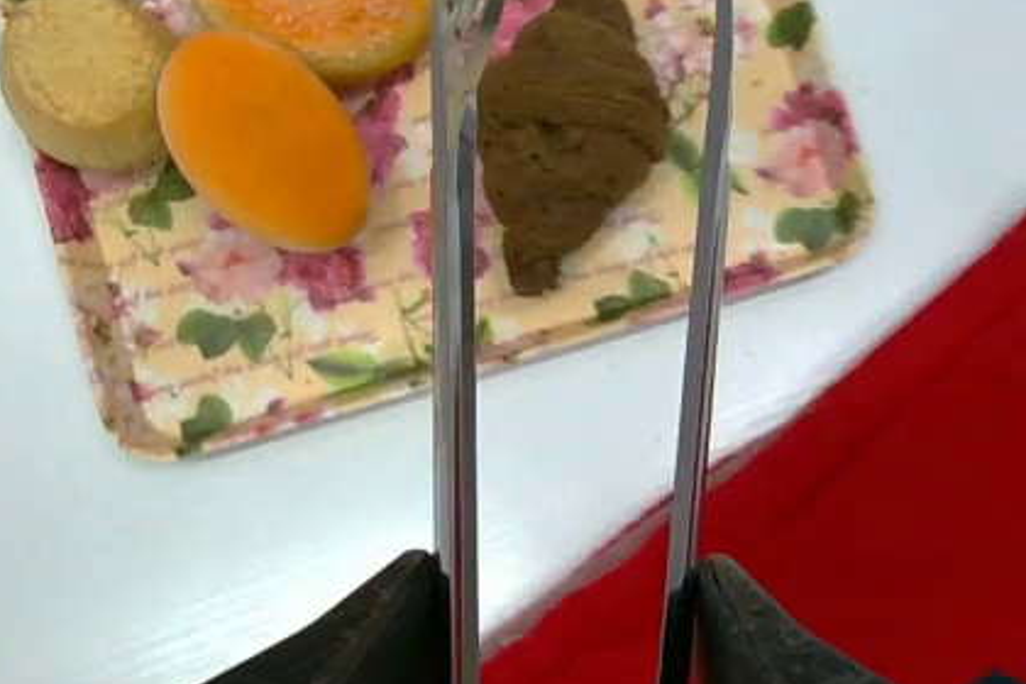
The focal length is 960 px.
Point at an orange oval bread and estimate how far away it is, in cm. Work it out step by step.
Location: (260, 138)
Edges: (175, 52), (357, 233)
Size in the image = √((357 - 175)² + (233 - 52)²) = 257 px
True size ≈ 8.2 cm
Distance from the camera = focal length · true size / size in the image = 960 · 8.2 / 257 = 30.6 cm
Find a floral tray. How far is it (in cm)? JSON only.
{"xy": [387, 316], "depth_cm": 35.9}
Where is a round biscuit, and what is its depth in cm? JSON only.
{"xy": [81, 72], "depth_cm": 32.5}
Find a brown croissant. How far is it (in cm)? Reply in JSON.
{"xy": [572, 120], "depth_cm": 31.9}
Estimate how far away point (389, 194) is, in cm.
36.2
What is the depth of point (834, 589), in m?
0.344
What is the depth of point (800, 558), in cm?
34.3
